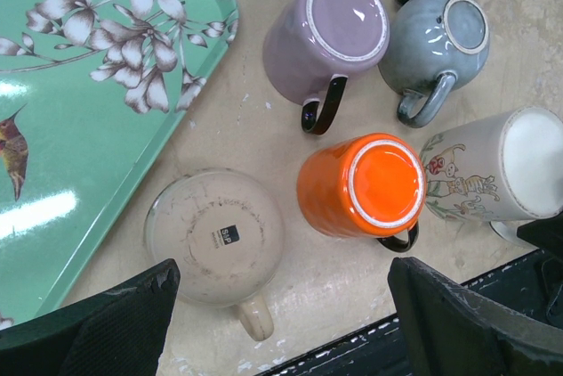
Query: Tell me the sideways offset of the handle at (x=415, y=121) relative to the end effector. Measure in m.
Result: Probably 0.107m right.
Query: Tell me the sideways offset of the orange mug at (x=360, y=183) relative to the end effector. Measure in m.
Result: Probably 0.044m right.
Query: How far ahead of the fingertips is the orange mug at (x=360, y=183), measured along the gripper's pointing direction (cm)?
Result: Approximately 12.5cm.
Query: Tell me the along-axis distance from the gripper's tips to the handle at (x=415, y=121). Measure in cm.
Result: 22.2cm in the pointing direction.
